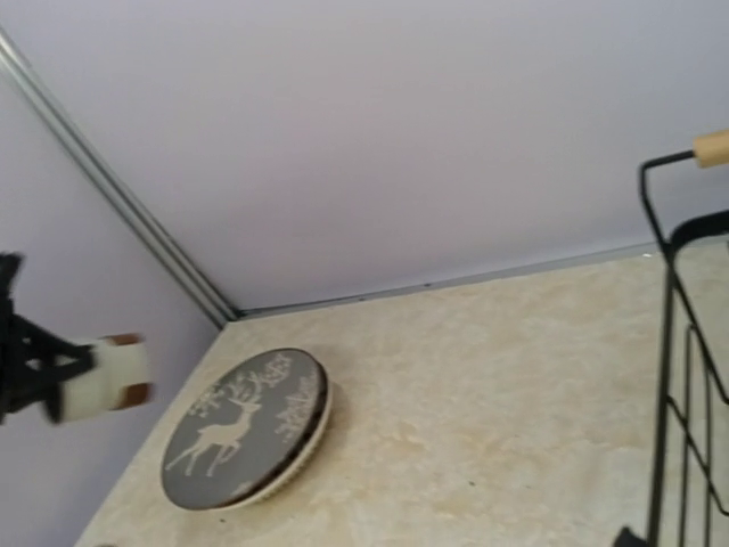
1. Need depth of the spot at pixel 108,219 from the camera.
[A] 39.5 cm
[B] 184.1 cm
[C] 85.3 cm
C
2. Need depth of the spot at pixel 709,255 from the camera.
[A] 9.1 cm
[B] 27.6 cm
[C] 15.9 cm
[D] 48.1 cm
D
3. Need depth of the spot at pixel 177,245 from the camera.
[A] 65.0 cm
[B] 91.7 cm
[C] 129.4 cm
B
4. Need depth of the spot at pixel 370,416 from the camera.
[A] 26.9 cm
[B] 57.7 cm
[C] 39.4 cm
B
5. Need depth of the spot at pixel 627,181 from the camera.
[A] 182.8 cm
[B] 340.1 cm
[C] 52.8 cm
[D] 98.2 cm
C
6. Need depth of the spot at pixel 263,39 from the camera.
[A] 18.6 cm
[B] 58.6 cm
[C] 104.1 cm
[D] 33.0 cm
B
